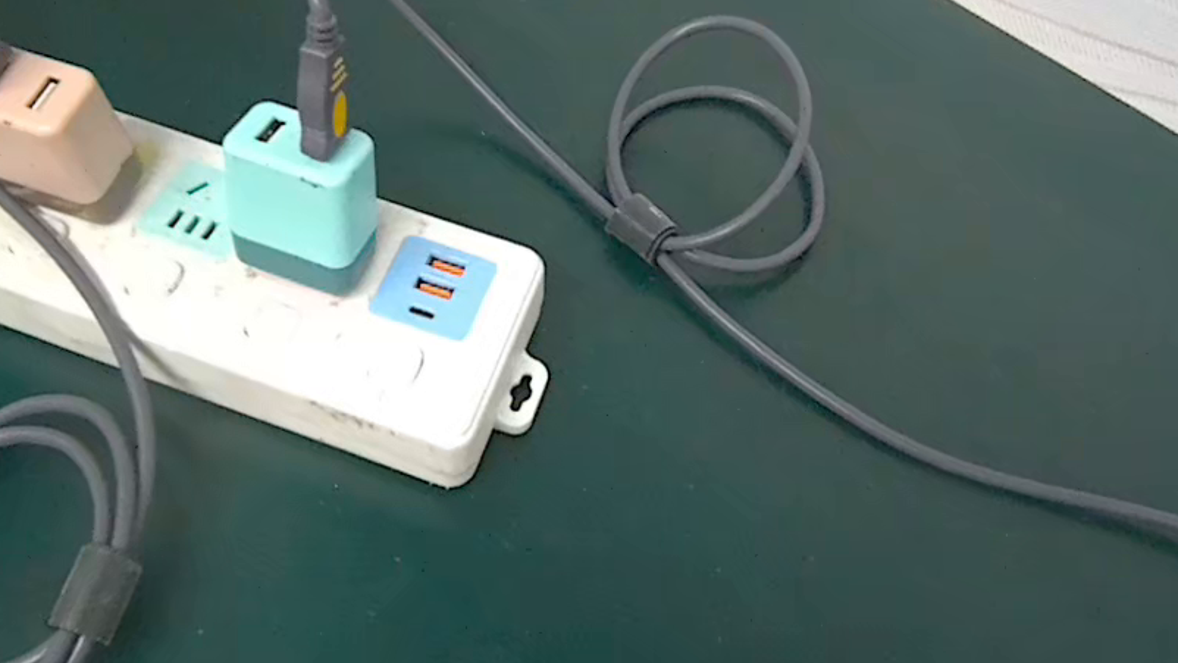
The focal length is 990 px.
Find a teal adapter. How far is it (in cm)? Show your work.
Position in the image: (300, 205)
Endpoints: (224, 172), (377, 222)
Size in pixels = √((377 − 224)² + (222 − 172)²) = 161 px
Real size ≈ 4.8 cm
Distance from the camera = focal length × real size / size in pixels = 990 × 4.8 / 161 = 29.5 cm
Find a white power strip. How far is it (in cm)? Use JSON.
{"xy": [388, 371], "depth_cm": 31.6}
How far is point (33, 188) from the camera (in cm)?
32.9
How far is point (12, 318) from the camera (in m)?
0.34
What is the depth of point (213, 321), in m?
0.32
